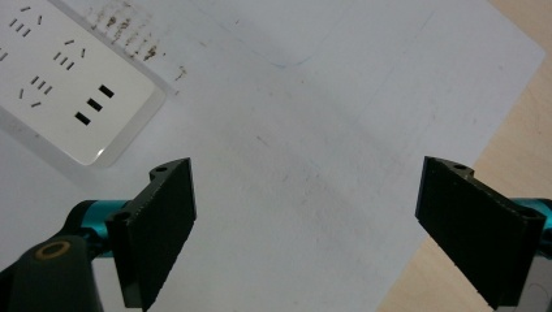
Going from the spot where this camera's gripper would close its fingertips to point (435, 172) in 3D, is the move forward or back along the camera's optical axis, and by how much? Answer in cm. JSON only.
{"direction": "back", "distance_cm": 2.1}

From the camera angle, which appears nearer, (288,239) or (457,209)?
(457,209)

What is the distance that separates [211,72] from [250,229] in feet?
0.492

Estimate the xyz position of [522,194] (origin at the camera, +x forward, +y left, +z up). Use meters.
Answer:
(0.292, -0.257, -0.040)

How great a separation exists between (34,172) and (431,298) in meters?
0.380

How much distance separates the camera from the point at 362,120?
10.82 inches

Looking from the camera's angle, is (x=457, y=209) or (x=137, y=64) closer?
(x=457, y=209)

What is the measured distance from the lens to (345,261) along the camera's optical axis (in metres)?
0.264

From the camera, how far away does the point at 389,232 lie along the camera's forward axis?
10.63 inches

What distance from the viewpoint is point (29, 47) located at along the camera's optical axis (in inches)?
8.71

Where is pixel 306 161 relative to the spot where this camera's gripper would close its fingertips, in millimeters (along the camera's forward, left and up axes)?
(154, -20, 1)

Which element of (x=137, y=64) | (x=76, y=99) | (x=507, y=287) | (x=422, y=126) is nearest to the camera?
(x=507, y=287)

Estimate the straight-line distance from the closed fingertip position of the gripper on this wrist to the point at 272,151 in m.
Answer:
0.153

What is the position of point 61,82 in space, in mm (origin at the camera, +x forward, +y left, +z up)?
(222, 169, 58)

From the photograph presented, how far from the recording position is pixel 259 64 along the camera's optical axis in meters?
0.269

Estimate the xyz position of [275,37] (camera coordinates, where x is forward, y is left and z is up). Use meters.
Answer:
(0.272, 0.000, 0.114)

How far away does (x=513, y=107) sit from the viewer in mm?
296

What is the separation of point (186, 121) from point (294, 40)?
129 mm

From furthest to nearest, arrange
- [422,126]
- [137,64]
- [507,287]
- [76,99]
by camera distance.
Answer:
[422,126] > [137,64] > [76,99] > [507,287]

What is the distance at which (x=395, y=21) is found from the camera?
0.287m

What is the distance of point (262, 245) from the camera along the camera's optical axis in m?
0.257

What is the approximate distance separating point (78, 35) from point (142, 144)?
0.099 metres

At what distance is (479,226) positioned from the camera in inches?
2.90

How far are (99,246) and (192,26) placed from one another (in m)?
0.245

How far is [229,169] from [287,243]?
0.282ft

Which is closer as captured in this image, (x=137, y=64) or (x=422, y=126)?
(x=137, y=64)

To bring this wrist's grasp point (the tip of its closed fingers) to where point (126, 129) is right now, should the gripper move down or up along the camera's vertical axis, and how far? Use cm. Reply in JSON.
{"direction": "up", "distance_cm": 2.8}
